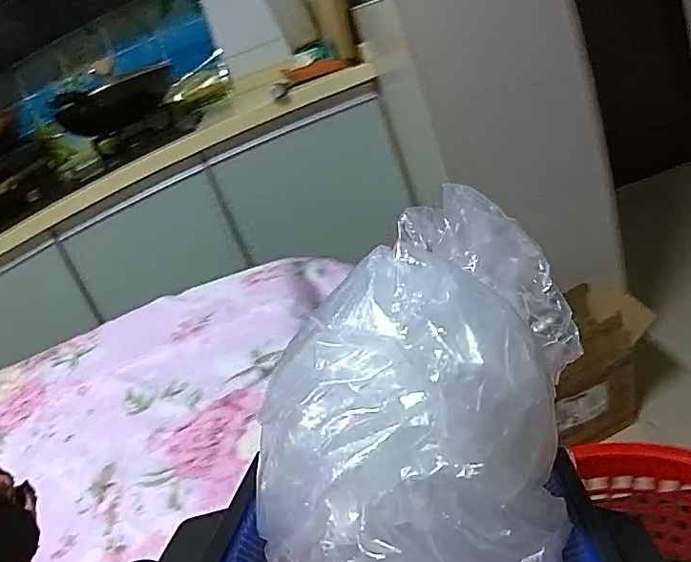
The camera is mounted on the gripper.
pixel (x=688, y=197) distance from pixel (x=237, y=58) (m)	1.56
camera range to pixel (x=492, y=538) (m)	0.09
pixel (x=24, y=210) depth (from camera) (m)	1.19
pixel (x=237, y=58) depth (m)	1.59
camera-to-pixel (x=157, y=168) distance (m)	1.15
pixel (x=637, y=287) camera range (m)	1.46
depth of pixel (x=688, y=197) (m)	1.80
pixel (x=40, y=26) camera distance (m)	1.35
